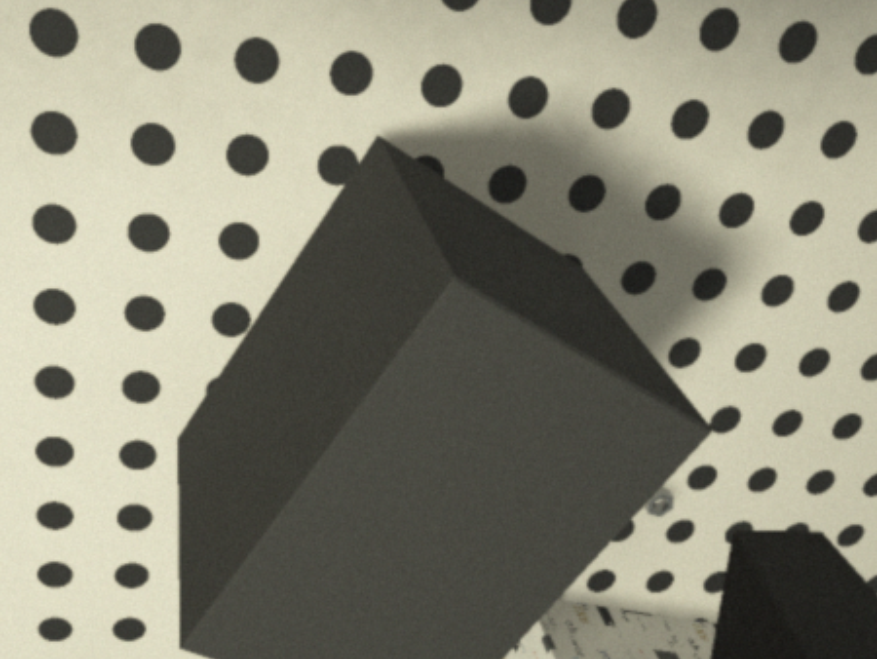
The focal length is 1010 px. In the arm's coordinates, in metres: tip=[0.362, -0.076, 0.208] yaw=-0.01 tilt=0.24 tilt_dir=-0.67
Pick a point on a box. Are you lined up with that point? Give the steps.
Box: at (414, 451)
Spot straight below the gripper: (211, 62)
Error right in the image ~ 0.037 m
Error up in the image ~ -0.063 m
Image right, in the arm's axes = (cos(yaw), sin(yaw)) = (cos(-0.01), sin(-0.01)) = (1.000, -0.010)
Image up, in the arm's axes = (-sin(yaw), cos(yaw)) = (0.010, 1.000)
Move = error right * image right + error up * image up = 0.037 * (1.000, -0.010) + (-0.063) * (0.010, 1.000) = (0.036, -0.063) m
Target = tip + move = (0.362, -0.076) + (0.036, -0.063) = (0.398, -0.139) m
Distance to move = sqrt(0.036**2 + (-0.063)**2) = 0.073 m
Lined up (within 0.02 m)? 0.073 >= 0.02, so no
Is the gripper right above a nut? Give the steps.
Nut: at (661, 503)
Spot straight below the gripper: (211, 62)
Error right in the image ~ 0.152 m
Error up in the image ~ -0.163 m
Image right, in the arm's axes = (cos(yaw), sin(yaw)) = (cos(-0.01), sin(-0.01)) = (1.000, -0.010)
Image up, in the arm's axes = (-sin(yaw), cos(yaw)) = (0.010, 1.000)
Move = error right * image right + error up * image up = 0.152 * (1.000, -0.010) + (-0.163) * (0.010, 1.000) = (0.150, -0.165) m
Target = tip + move = (0.362, -0.076) + (0.150, -0.165) = (0.512, -0.241) m
Distance to move = sqrt(0.150**2 + (-0.165)**2) = 0.223 m
Lined up (within 0.02 m)? 0.223 >= 0.02, so no
